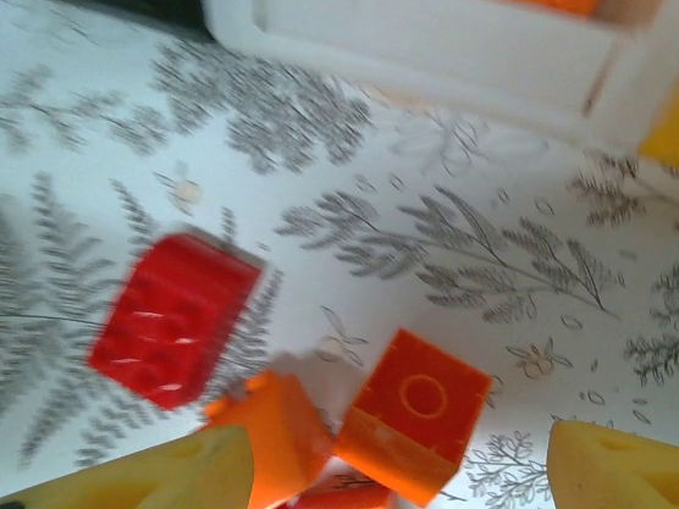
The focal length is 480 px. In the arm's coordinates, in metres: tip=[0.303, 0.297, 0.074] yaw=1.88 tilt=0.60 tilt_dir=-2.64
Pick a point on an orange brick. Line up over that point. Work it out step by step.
Orange brick: pixel (415, 413)
Going straight down, the gripper lands at: (413, 420)
Gap right in the image ~ 0.000 m
Gap up in the image ~ 0.001 m
Image right, in the arm's axes = (cos(yaw), sin(yaw)) = (cos(1.88), sin(1.88)) = (-0.304, 0.953)
Image up, in the arm's axes = (-sin(yaw), cos(yaw)) = (-0.953, -0.304)
Move = gap right * image right + gap up * image up = 0.000 * (-0.304, 0.953) + 0.001 * (-0.953, -0.304) = (-0.001, 0.000) m
New position = tip + move = (0.303, 0.297) + (-0.001, 0.000) = (0.302, 0.297) m
Length of the move = sqrt((-0.001)**2 + 0.000**2) = 0.001 m
Lined up to begin with (within 0.02 m)? 0.001 < 0.02, so yes
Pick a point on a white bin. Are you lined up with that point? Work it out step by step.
White bin: pixel (415, 39)
Going straight down, the gripper lands at: (413, 420)
Gap right in the image ~ 0.004 m
Gap up in the image ~ 0.094 m
Image right, in the arm's axes = (cos(yaw), sin(yaw)) = (cos(1.88), sin(1.88)) = (-0.304, 0.953)
Image up, in the arm's axes = (-sin(yaw), cos(yaw)) = (-0.953, -0.304)
Move = gap right * image right + gap up * image up = 0.004 * (-0.304, 0.953) + 0.094 * (-0.953, -0.304) = (-0.091, -0.025) m
New position = tip + move = (0.303, 0.297) + (-0.091, -0.025) = (0.212, 0.272) m
Length of the move = sqrt((-0.091)**2 + (-0.025)**2) = 0.094 m
Lined up (within 0.02 m)? 0.094 >= 0.02, so no
